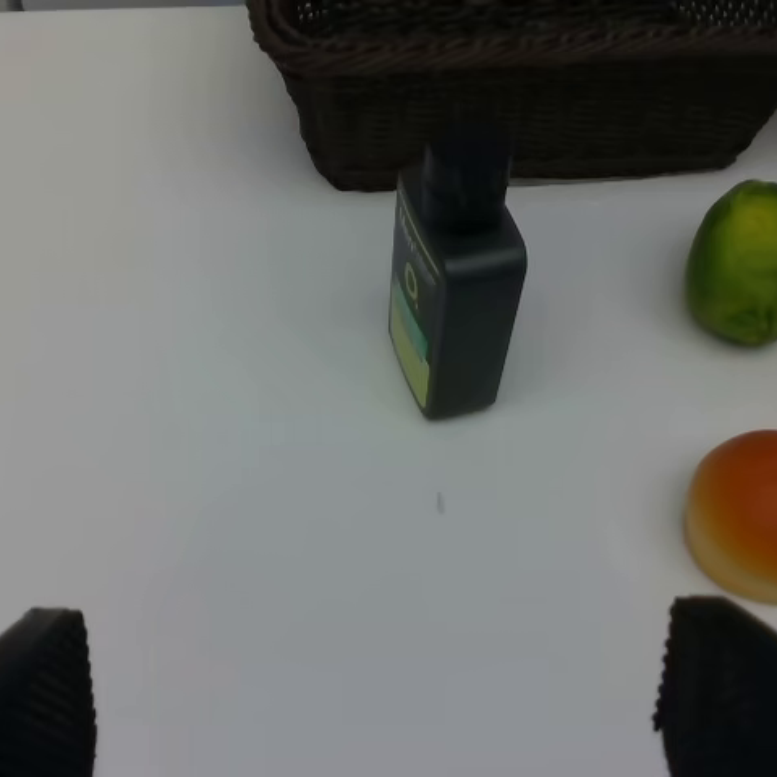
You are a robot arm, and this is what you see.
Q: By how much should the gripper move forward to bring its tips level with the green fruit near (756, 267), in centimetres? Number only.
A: 31.0
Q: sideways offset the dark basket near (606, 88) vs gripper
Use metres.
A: right 0.120
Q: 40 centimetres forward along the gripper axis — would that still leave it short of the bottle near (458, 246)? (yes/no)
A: No
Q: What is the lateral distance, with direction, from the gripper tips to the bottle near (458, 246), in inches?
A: right 1.5
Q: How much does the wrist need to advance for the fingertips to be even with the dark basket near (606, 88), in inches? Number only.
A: 15.1
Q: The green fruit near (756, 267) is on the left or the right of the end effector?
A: right
